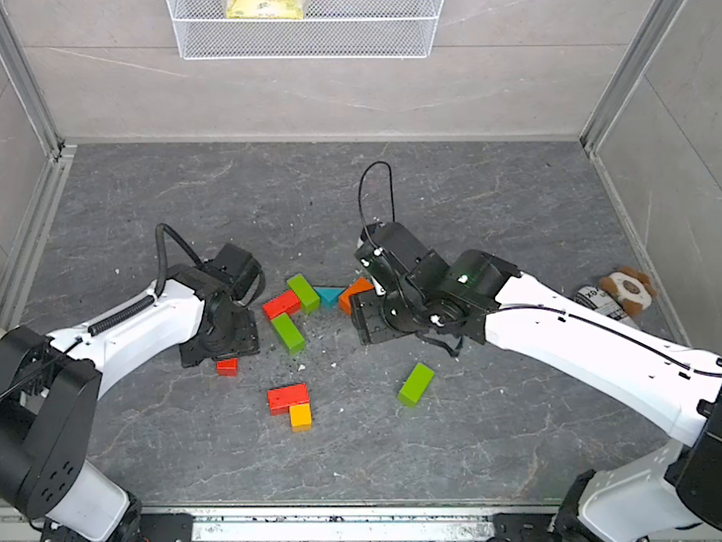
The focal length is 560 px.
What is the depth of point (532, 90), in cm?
117.3
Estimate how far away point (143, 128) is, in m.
1.248
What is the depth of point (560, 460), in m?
0.827
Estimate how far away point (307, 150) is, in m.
1.225
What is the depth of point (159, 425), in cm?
85.7
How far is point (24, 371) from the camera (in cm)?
49.6
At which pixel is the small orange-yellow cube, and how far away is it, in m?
(301, 417), 0.836 m
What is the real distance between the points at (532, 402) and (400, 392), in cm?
20.8
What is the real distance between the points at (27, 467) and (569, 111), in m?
1.184
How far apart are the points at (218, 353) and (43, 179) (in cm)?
67.0
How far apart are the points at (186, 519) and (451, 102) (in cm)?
90.1
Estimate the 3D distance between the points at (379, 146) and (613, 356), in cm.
79.3
